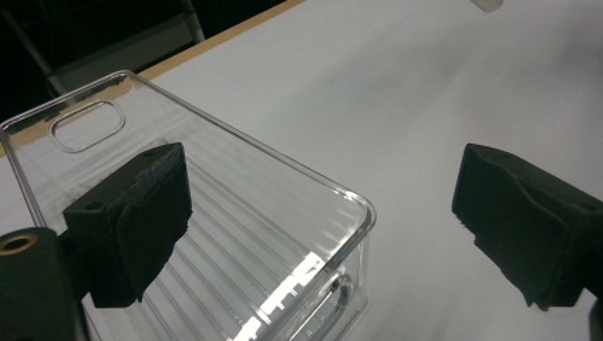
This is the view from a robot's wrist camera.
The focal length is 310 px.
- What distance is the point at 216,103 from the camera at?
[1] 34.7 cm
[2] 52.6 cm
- [1] 34.7 cm
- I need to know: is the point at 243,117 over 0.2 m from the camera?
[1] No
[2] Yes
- [2] Yes
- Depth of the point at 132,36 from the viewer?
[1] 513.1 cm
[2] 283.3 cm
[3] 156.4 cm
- [3] 156.4 cm
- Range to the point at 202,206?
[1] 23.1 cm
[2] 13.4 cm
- [1] 23.1 cm
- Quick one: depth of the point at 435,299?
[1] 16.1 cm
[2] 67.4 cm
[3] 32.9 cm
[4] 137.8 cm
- [1] 16.1 cm
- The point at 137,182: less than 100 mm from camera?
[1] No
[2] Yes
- [2] Yes
